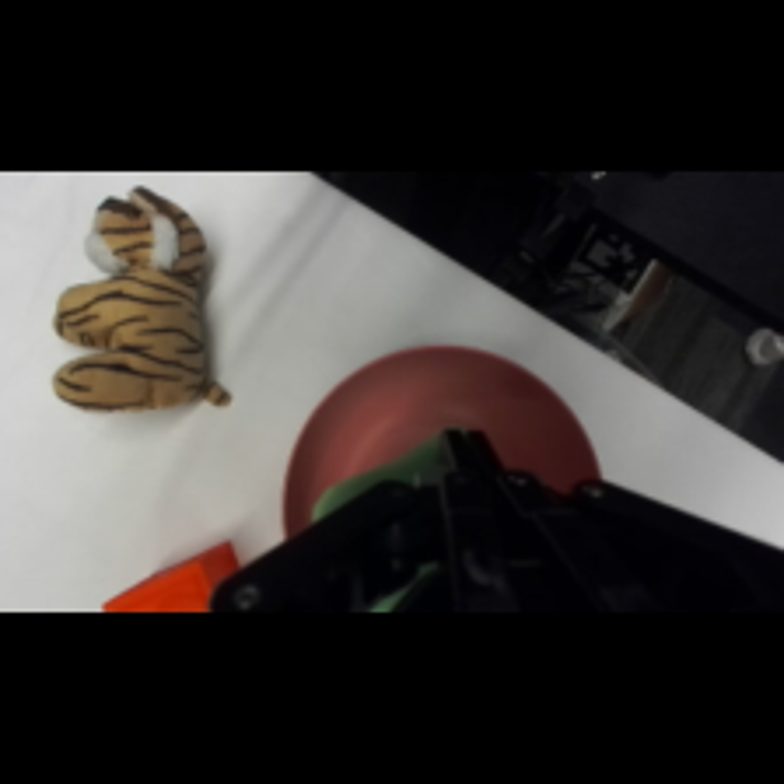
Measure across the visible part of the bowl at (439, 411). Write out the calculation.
Actual span ≈ 14.9 cm
Opposite edges: (296, 450), (565, 405)
Apparent span = sqrt((565 - 296)^2 + (450 - 405)^2) = 273 px
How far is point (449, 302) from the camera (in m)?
0.298
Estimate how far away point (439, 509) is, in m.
0.112
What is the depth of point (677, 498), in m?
0.293
